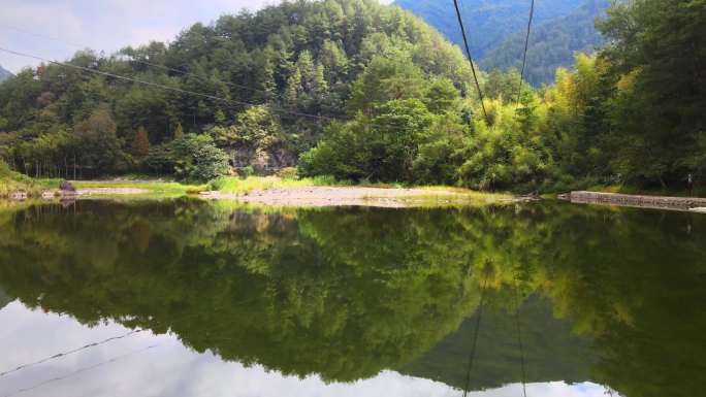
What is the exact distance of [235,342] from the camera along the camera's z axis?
14.4 ft

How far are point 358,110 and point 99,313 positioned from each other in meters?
41.4

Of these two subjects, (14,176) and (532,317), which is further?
(14,176)

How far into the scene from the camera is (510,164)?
109ft

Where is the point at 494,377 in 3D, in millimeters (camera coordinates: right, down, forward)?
(1062, 1344, 3605)

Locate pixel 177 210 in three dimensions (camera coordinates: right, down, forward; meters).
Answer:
(-8.53, 0.60, 23.36)

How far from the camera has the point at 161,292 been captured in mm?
6402

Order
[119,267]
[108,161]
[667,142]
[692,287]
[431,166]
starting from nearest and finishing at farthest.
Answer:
[692,287]
[119,267]
[667,142]
[431,166]
[108,161]

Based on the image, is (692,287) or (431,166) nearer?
(692,287)

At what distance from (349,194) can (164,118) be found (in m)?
49.2

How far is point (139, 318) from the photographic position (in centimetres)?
536

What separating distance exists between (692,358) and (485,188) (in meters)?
31.8

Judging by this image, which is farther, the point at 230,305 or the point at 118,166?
the point at 118,166

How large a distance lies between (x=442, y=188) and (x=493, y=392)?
31.5 metres

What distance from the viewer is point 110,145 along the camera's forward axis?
6294 centimetres

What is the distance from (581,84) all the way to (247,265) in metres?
30.5

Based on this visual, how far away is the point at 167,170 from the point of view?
6222 centimetres

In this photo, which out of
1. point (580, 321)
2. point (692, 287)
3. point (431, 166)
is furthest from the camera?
point (431, 166)

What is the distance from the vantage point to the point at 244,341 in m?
4.40

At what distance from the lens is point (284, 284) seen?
274 inches

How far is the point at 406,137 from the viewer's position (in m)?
38.2

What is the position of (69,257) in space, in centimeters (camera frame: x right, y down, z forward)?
(-550, 114, 936)

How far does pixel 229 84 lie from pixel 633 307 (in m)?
70.4
